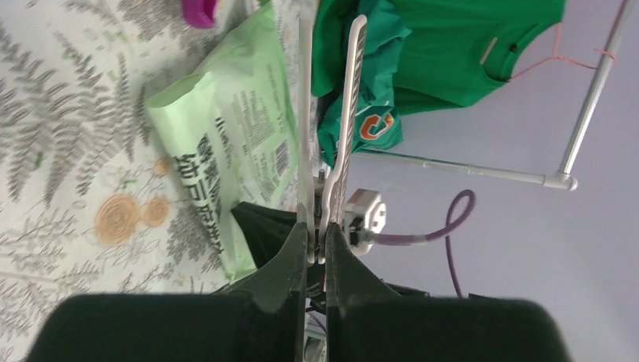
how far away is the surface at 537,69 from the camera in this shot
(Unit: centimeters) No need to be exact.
Approximately 79 centimeters
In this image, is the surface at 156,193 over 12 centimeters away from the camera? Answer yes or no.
Yes
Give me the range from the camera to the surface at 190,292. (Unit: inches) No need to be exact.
Approximately 14 inches
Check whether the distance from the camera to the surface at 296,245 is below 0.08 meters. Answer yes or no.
No
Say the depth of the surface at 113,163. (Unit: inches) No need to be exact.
Approximately 9 inches
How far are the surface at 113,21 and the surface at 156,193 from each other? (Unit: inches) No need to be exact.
Approximately 5 inches
